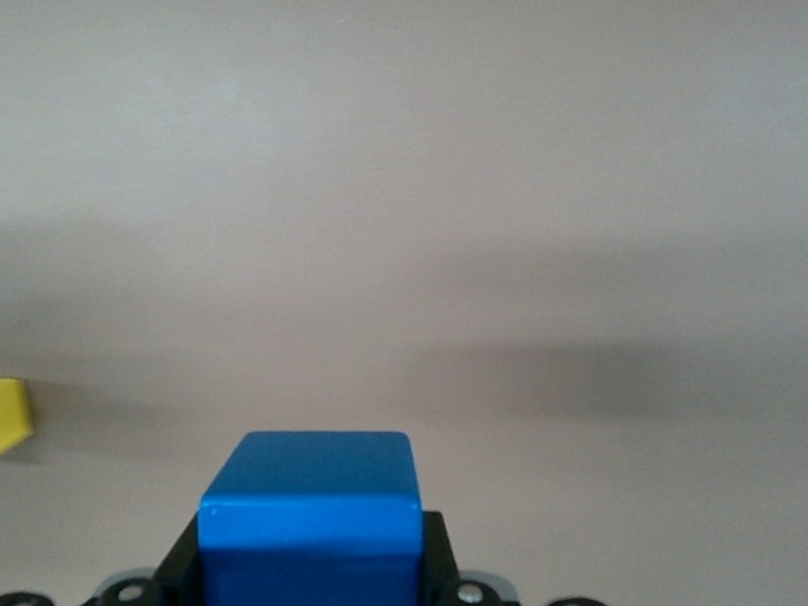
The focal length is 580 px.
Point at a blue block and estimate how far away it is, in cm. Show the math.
Location: (312, 516)
Endpoints: (203, 561), (420, 561)
Span in pixels = 420 - 203 = 217 px
Real span ~ 4.9 cm
Distance from the camera = focal length * real span / span in pixels = 580 * 4.9 / 217 = 13.1 cm
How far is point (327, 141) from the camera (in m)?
0.394
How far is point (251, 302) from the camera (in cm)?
43.0
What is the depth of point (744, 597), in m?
0.450
